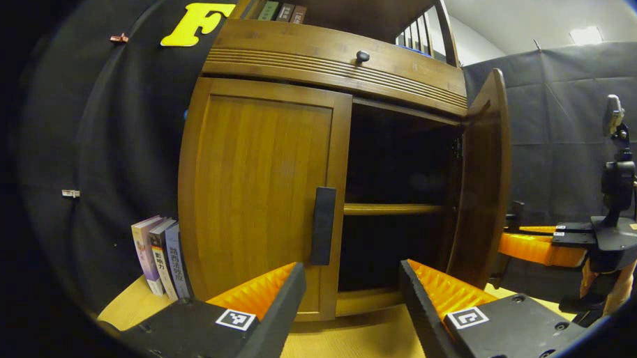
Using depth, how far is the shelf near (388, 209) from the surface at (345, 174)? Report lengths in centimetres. 14.3 cm.
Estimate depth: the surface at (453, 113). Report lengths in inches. 16.4 in.
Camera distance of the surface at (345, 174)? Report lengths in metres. 0.385 m.
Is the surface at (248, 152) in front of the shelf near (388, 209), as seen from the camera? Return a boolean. True
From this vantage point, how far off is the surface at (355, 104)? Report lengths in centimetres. 39.9 cm.
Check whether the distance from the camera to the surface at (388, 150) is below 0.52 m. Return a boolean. False
